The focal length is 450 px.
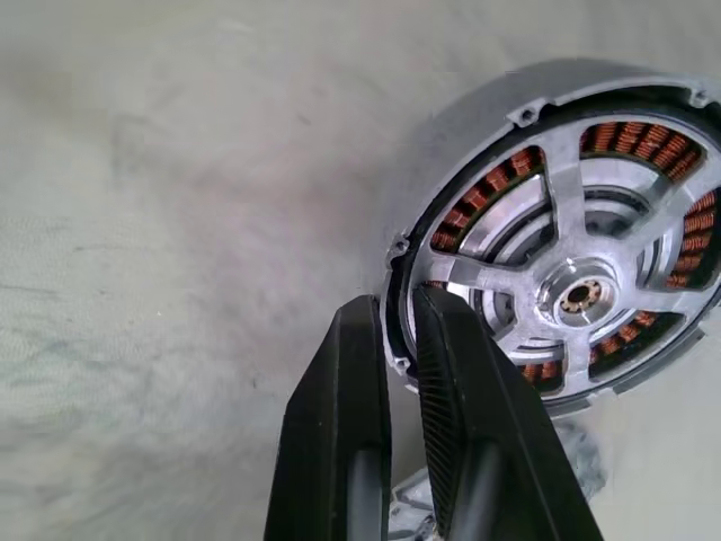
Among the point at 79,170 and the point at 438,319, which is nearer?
the point at 438,319

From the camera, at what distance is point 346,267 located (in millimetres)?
124

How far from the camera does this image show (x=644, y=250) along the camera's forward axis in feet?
0.342

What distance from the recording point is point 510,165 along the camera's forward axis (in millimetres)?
92

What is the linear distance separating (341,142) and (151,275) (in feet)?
0.204

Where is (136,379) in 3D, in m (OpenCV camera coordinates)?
(-0.063, 0.031, 0.129)

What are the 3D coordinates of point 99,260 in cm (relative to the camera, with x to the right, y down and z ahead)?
(-6.7, -0.3, 11.7)

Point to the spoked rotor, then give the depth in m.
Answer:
[575, 265], 0.100 m

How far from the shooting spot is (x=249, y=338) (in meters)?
0.132

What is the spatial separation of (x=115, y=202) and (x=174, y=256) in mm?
20

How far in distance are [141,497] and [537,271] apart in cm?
13.5

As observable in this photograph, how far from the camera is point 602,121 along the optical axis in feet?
0.275

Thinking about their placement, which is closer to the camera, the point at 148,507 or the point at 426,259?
the point at 426,259

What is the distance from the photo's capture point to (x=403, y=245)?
9.9 centimetres

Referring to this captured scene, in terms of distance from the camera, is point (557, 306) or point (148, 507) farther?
point (148, 507)

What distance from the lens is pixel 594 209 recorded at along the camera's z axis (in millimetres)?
96

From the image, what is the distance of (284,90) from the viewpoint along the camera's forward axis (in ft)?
0.372

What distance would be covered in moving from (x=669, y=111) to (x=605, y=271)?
0.034 metres
